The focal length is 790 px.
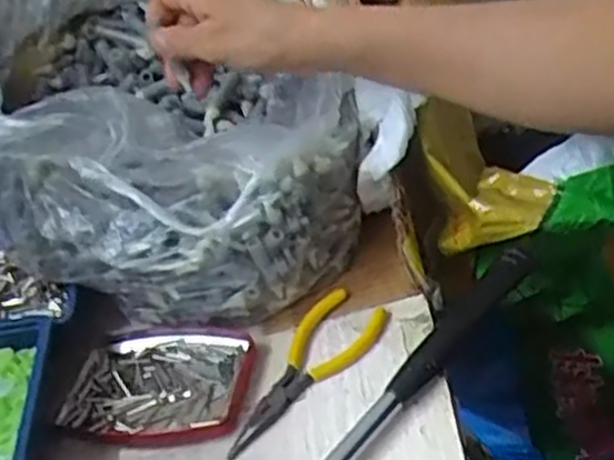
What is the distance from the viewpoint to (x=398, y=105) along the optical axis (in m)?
0.51

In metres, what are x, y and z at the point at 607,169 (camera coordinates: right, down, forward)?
(0.193, -0.039, 0.496)

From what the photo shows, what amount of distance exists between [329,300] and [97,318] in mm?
154

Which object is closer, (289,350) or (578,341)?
(289,350)

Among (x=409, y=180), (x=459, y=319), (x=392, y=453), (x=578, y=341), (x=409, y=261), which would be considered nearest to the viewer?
(x=392, y=453)

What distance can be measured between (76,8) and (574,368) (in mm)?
502

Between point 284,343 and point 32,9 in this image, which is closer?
point 284,343

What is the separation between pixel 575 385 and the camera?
0.68 metres

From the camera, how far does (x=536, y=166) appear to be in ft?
1.71

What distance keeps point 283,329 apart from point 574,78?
23.9cm

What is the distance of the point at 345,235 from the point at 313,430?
0.14 metres

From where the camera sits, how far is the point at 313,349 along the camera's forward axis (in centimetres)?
49.7

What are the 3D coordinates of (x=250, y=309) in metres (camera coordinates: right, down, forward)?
(-0.036, 0.052, 0.515)

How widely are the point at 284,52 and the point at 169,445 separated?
0.24 m

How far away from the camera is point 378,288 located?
0.53 metres

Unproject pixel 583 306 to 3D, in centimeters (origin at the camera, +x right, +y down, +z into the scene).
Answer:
(22.0, 6.0, 61.2)

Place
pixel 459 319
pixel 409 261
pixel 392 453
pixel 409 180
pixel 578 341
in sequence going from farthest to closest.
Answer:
pixel 578 341 > pixel 409 180 > pixel 409 261 > pixel 459 319 > pixel 392 453

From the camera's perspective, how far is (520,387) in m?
0.71

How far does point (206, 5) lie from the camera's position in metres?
0.48

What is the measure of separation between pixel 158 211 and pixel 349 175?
0.425 ft

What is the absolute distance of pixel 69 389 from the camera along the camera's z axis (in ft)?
1.82

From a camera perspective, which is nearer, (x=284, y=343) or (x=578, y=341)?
(x=284, y=343)

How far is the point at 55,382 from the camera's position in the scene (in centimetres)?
54.8
